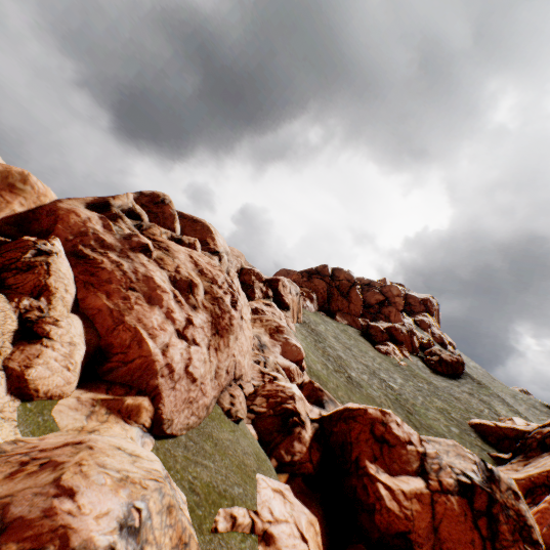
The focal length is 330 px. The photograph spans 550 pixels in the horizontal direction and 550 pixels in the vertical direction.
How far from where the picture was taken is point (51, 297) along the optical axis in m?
9.05

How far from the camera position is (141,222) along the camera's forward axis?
14078 mm

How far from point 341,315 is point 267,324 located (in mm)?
36254

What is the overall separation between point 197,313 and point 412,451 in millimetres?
10344

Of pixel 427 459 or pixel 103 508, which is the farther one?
pixel 427 459

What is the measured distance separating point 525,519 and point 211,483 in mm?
13958

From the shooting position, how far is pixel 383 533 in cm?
1058

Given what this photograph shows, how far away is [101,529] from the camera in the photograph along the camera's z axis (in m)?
3.84

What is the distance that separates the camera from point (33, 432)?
6771 mm

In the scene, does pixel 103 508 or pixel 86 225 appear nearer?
pixel 103 508

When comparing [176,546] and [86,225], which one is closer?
[176,546]

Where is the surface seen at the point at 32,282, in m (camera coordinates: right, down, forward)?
(-6.54, 0.23, 8.92)

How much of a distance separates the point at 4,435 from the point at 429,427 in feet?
130

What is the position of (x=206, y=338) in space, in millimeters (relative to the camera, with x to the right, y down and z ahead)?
(-2443, 2313, 11686)

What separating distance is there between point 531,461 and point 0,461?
38.0 metres

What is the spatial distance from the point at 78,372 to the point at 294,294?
3814cm

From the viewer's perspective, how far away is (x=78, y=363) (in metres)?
8.35

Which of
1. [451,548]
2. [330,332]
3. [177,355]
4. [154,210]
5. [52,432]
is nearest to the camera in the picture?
[52,432]

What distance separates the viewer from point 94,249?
443 inches

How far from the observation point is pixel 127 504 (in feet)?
14.1

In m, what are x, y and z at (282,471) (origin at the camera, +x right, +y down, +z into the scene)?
(0.27, 7.20, 11.70)

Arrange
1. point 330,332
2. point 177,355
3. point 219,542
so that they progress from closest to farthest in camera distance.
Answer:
point 219,542 < point 177,355 < point 330,332

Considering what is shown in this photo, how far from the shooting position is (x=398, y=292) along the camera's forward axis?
7525cm
